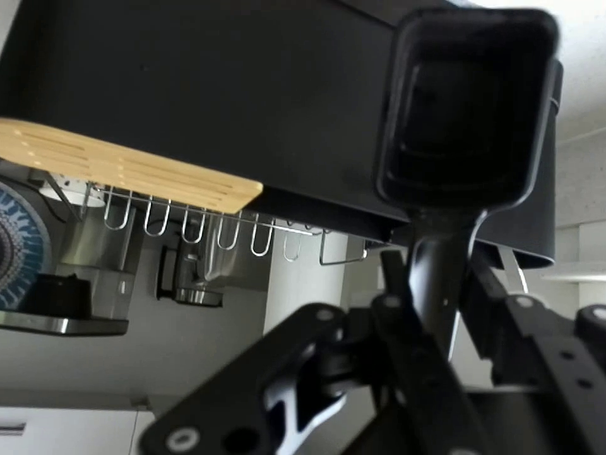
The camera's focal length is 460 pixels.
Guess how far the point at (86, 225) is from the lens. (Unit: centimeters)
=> roughly 121 centimeters
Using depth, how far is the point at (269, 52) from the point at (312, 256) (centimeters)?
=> roughly 52 centimeters
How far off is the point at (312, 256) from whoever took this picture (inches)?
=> roughly 28 inches
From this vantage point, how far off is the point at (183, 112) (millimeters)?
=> roughly 199 millimeters
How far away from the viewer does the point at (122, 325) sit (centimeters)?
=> roughly 120 centimeters
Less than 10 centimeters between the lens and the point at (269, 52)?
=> no
